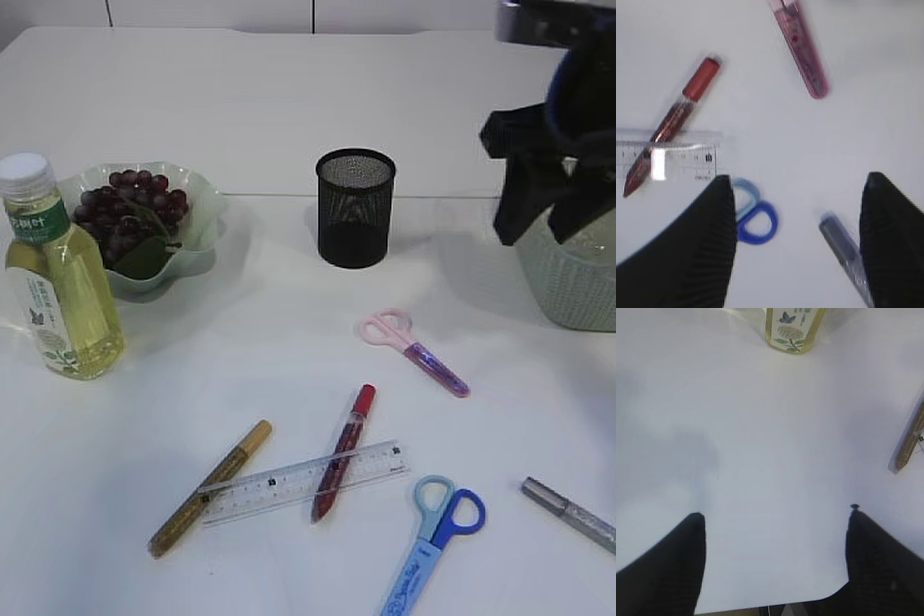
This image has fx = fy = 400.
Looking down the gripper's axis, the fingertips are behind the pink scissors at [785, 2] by 18.7 cm.
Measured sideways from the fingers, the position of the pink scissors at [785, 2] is 0.3 cm to the left.
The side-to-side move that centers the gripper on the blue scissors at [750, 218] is 3.2 cm to the left.
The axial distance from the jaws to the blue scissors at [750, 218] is 15.0 cm.
